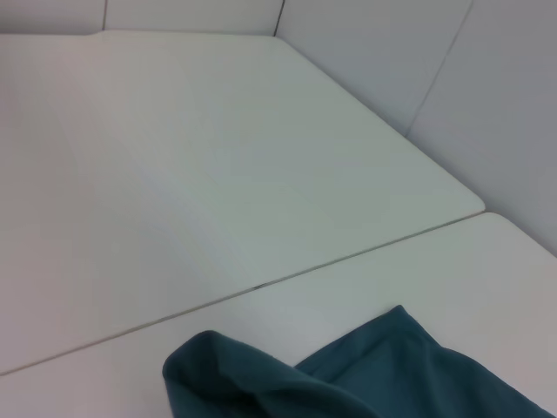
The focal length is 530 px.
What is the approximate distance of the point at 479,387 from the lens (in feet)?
1.726

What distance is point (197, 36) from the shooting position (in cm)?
102.0

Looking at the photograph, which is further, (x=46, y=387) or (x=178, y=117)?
(x=178, y=117)

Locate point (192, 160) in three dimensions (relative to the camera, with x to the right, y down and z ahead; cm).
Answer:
(-10.5, -6.8, 69.7)

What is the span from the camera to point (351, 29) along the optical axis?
1.011 m

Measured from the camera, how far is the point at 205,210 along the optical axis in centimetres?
62.6

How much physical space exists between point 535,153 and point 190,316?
0.587 metres

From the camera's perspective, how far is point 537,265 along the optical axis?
0.757m

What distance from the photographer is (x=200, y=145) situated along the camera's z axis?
731mm

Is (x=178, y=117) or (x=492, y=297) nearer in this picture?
(x=492, y=297)

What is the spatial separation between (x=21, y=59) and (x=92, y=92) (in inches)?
4.56

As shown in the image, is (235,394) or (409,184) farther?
(409,184)

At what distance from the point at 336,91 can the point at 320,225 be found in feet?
1.428

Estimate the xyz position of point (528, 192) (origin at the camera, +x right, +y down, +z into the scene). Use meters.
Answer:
(0.390, -0.031, 0.817)

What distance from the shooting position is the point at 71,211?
559 mm

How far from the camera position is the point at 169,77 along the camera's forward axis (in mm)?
860

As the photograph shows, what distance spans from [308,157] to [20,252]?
17.08 inches
